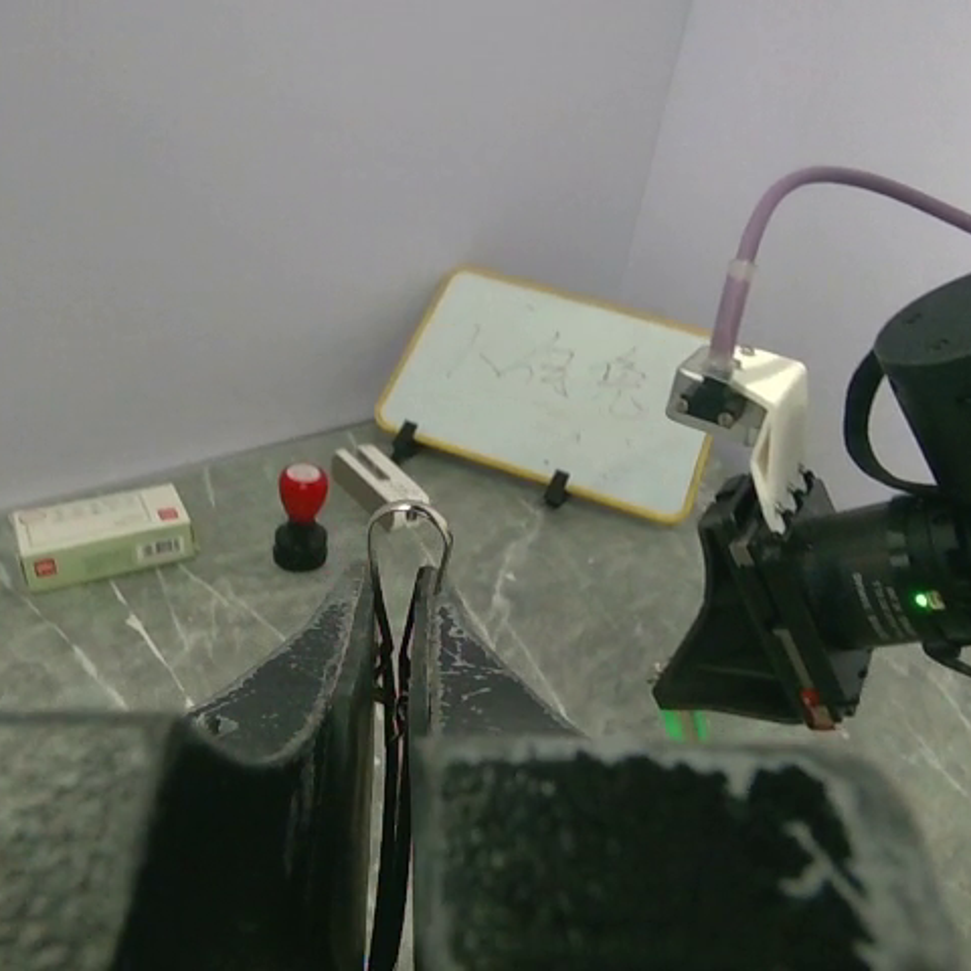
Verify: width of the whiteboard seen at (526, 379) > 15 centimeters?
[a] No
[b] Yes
[b] Yes
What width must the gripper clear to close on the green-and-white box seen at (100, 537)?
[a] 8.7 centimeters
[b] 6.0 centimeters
[b] 6.0 centimeters
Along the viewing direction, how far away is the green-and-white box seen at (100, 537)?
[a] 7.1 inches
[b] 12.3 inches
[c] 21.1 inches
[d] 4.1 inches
[c] 21.1 inches
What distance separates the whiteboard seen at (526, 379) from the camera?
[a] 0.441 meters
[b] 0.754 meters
[b] 0.754 meters
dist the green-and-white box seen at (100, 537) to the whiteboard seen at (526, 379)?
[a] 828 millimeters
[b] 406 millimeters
[b] 406 millimeters
